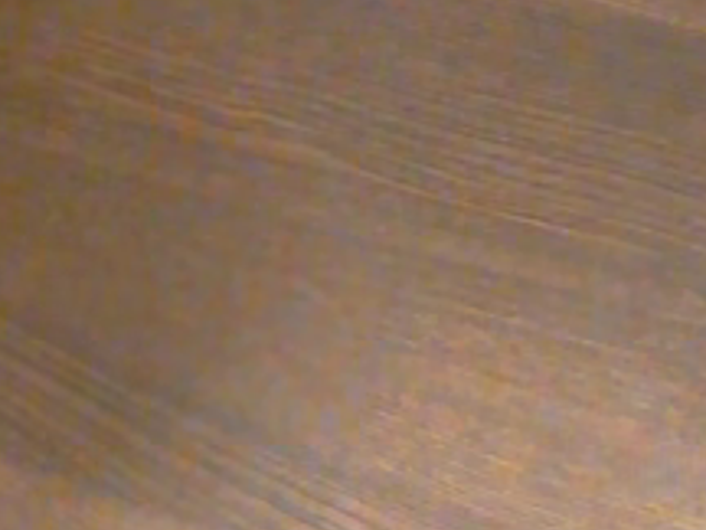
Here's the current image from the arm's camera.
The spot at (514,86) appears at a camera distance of 486 millimetres.
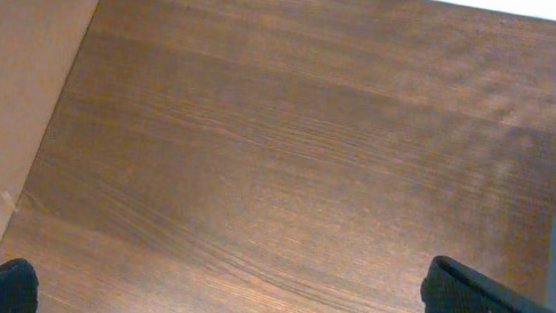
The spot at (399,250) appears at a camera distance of 451 millimetres.
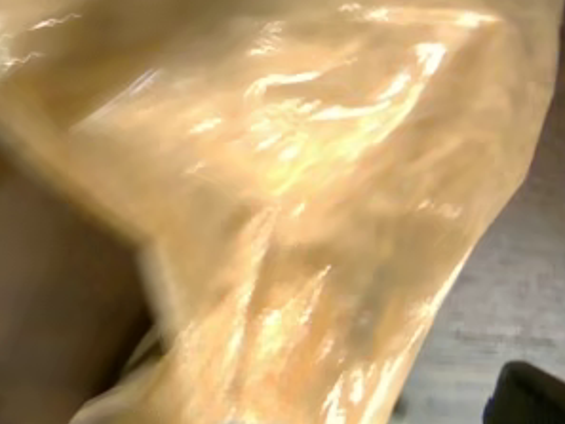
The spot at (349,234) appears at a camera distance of 153 millimetres.
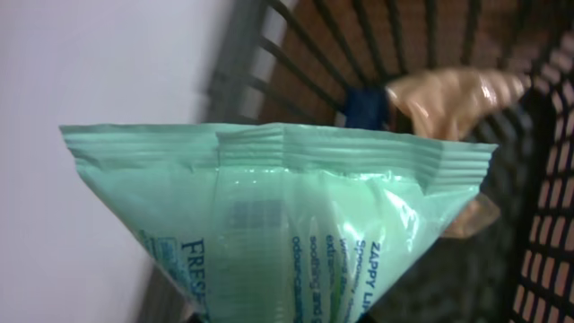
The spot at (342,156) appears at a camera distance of 81 millimetres.
